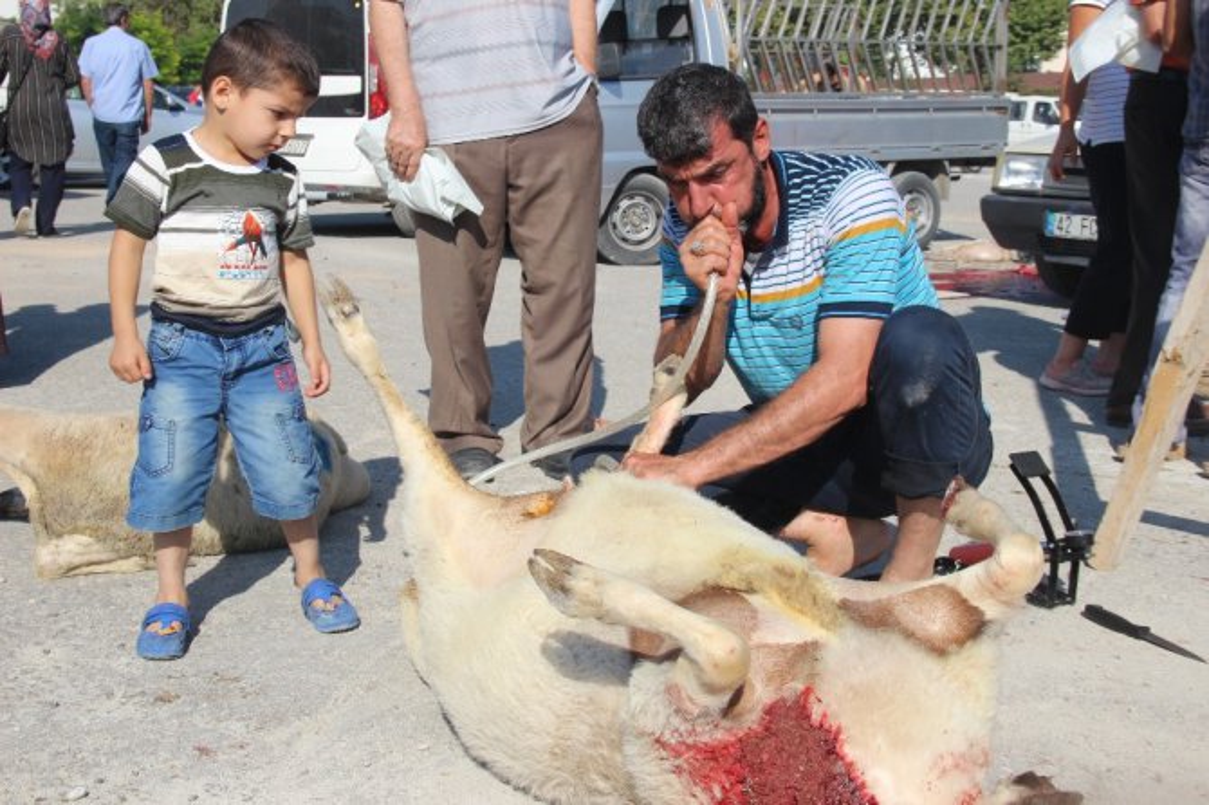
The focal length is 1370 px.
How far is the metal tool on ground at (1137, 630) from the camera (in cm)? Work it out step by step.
Endpoints: (1083, 608), (1206, 663)
Real size ≈ 38.9 cm
Apparent size = √((1206 - 1083)² + (663 - 608)²) = 135 px
Distance from the camera = focal length × real size / apparent size = 1370 × 38.9 / 135 = 394.8 cm
